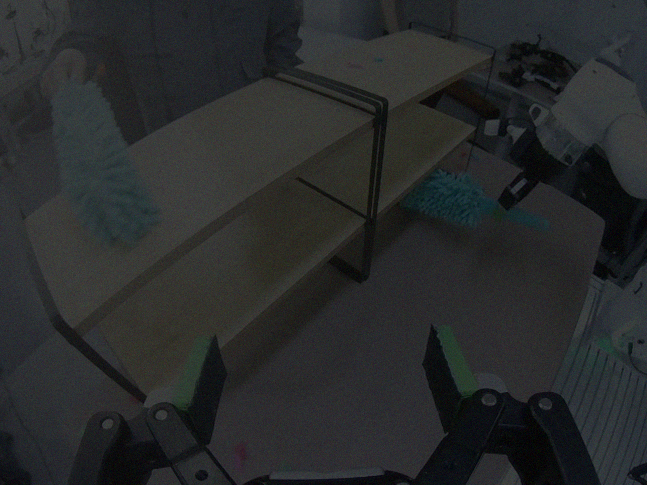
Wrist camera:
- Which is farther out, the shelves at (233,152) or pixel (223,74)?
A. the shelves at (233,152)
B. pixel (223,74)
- B.
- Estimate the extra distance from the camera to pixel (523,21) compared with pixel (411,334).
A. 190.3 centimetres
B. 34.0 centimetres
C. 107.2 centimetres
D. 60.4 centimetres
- A.
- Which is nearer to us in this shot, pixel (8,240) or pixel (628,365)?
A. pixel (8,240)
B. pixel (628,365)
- B.
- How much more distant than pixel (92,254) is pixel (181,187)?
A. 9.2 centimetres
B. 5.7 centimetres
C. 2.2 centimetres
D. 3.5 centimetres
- B.
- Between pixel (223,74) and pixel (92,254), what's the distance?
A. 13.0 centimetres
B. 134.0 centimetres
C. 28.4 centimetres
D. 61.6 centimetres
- D.
